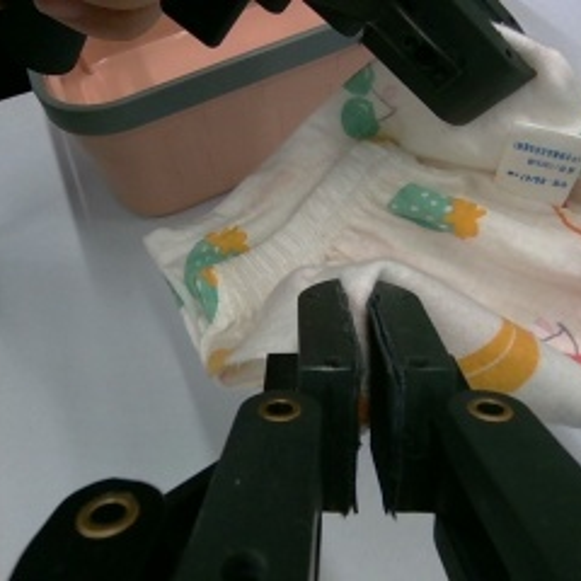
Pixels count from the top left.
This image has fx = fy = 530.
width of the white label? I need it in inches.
0.7 inches
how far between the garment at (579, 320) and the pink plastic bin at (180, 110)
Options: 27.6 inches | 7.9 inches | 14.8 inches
7.9 inches
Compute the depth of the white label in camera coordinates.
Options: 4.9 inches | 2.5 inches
4.9 inches
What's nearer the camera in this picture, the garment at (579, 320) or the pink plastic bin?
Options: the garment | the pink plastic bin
the garment
